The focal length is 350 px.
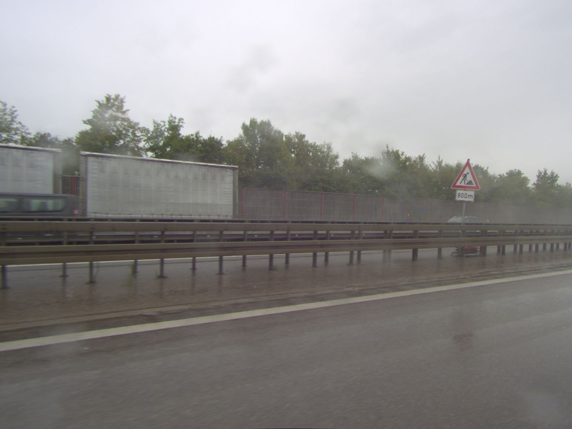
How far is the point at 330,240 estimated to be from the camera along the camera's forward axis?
373 inches

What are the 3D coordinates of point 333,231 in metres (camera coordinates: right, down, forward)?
(1.55, 0.54, 11.42)

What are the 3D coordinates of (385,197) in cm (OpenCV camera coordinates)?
(1073, -180, 3763)

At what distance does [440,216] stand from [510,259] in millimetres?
2708

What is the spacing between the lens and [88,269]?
7.11 meters

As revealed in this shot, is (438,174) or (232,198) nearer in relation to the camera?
(438,174)

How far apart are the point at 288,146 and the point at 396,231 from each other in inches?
995

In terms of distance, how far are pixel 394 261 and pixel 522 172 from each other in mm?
5724

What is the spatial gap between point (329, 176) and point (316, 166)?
69.0 inches

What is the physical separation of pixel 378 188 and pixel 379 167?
7.36 feet

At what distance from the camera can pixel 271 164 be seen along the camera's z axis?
34.0m

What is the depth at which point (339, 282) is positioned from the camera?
7589 mm

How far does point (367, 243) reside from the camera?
10.1 metres

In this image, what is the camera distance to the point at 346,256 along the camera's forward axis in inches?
438

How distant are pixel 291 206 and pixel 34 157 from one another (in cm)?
1991

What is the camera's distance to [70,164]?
53.7ft

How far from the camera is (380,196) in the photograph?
37.3m

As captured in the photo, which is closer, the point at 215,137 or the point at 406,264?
the point at 406,264

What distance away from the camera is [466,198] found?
42.2 feet

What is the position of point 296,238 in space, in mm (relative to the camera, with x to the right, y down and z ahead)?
(313, 676, 10415)

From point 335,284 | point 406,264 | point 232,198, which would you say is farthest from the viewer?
point 232,198

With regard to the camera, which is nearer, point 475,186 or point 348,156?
point 475,186

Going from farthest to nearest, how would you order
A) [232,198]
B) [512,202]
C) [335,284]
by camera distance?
[232,198] → [512,202] → [335,284]
